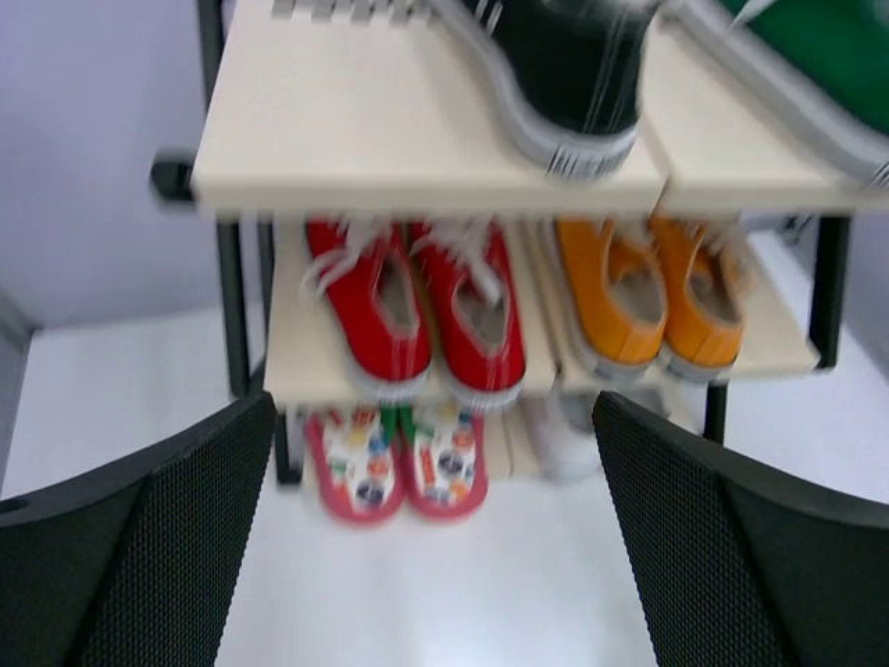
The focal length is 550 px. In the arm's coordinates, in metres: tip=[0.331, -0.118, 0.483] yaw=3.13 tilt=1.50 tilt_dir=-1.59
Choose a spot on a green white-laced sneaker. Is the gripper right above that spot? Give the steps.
Green white-laced sneaker: at (813, 56)
Spot straight below the gripper: (405, 633)
Error right in the image ≈ 0.200 m
Error up in the image ≈ 0.211 m
Image right, in the arm's axes = (cos(yaw), sin(yaw)) = (cos(3.13), sin(3.13)) = (-1.000, 0.012)
Image up, in the arm's axes = (-sin(yaw), cos(yaw)) = (-0.012, -1.000)
Move = error right × image right + error up × image up = 0.200 × (-1.000, 0.012) + 0.211 × (-0.012, -1.000) = (-0.203, -0.209) m
Goal = tip + move = (0.331, -0.118) + (-0.203, -0.209) = (0.128, -0.327) m
Length of the move = √((-0.203)² + (-0.209)²) = 0.291 m
Lined up (within 0.02 m)? 0.291 ≥ 0.02, so no
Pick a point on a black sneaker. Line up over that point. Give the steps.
Black sneaker: at (563, 59)
Spot straight below the gripper: (405, 633)
Error right in the image ≈ 0.052 m
Error up in the image ≈ 0.153 m
Image right, in the arm's axes = (cos(yaw), sin(yaw)) = (cos(3.13), sin(3.13)) = (-1.000, 0.012)
Image up, in the arm's axes = (-sin(yaw), cos(yaw)) = (-0.012, -1.000)
Move = error right × image right + error up × image up = 0.052 × (-1.000, 0.012) + 0.153 × (-0.012, -1.000) = (-0.054, -0.152) m
Goal = tip + move = (0.331, -0.118) + (-0.054, -0.152) = (0.277, -0.270) m
Length of the move = √((-0.054)² + (-0.152)²) = 0.161 m
Already lined up (within 0.02 m)? 0.161 ≥ 0.02, so no
